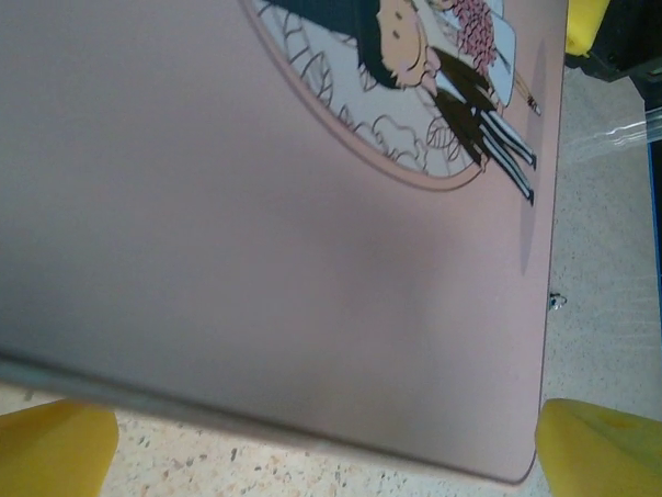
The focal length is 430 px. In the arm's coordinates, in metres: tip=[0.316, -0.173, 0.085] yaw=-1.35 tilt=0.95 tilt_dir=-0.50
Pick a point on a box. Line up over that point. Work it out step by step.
Box: at (243, 274)
Spot straight below the gripper: (324, 419)
Offset right in the image ≈ -0.028 m
Offset up in the image ≈ 0.028 m
Image right, in the arm's axes = (cos(yaw), sin(yaw)) = (cos(-1.35), sin(-1.35)) = (0.219, -0.976)
Image up, in the arm's axes = (-sin(yaw), cos(yaw)) = (0.976, 0.219)
Move = offset right × image right + offset up × image up = -0.028 × (0.219, -0.976) + 0.028 × (0.976, 0.219) = (0.021, 0.033) m
Target = tip + move = (0.316, -0.173) + (0.021, 0.033) = (0.337, -0.140) m
Distance to move = √(0.021² + 0.033²) = 0.039 m
Lined up to begin with (within 0.02 m)? 0.039 ≥ 0.02, so no
